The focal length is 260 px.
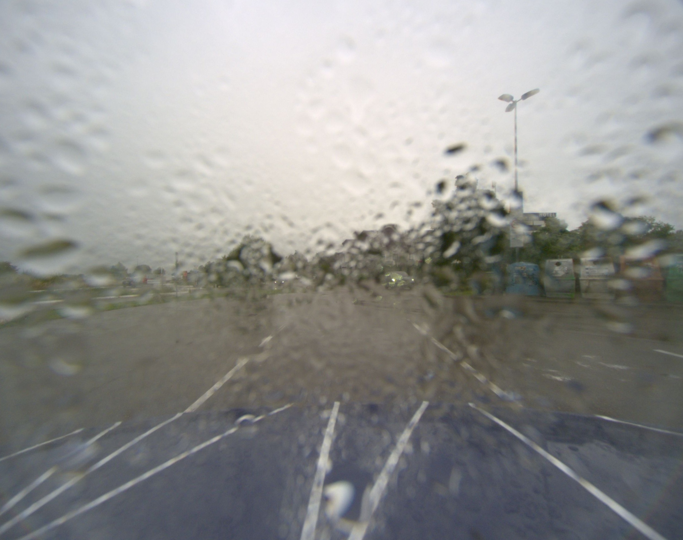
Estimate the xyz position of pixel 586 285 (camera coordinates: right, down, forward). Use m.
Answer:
(9.77, 0.61, 10.57)

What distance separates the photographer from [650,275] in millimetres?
9406

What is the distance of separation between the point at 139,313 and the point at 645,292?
19.6 meters

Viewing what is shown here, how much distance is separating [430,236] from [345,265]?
78.6ft

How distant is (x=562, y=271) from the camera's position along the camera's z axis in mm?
11079

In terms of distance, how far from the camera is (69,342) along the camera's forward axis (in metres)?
6.48

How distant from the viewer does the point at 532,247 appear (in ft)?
44.0

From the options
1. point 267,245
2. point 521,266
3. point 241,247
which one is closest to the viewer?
point 521,266

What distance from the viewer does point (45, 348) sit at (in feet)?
19.5

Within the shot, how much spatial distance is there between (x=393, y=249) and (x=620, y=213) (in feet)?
124

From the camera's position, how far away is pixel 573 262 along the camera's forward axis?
11256 mm

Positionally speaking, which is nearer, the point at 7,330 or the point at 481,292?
the point at 7,330

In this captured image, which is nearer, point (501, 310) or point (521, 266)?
point (501, 310)

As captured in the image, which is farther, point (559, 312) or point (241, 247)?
point (241, 247)

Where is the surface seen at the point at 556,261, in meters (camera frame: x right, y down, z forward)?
(10.39, -0.43, 12.82)

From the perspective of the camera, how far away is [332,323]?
851cm

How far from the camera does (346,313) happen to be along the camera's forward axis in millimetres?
10060

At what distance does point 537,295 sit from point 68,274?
65.0m

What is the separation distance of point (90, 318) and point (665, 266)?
21179 mm

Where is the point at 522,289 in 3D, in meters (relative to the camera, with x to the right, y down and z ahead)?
(8.28, 0.87, 12.15)

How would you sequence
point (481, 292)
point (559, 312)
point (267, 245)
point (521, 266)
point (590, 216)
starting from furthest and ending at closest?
1. point (590, 216)
2. point (267, 245)
3. point (481, 292)
4. point (521, 266)
5. point (559, 312)

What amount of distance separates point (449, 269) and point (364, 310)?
103ft

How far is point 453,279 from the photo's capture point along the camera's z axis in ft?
125
